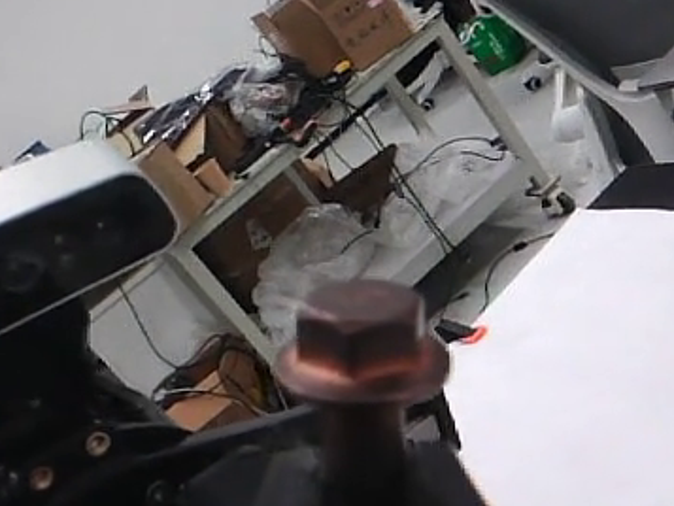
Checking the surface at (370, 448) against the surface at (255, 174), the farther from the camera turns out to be the surface at (255, 174).
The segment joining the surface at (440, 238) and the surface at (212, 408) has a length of 0.87 meters.
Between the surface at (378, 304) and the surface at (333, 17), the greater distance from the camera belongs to the surface at (333, 17).
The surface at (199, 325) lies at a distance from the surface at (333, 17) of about 0.99 meters.
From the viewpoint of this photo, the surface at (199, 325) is 2.77 meters away.
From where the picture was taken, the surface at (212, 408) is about 2.36 meters away.
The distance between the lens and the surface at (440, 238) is 2.77 meters.
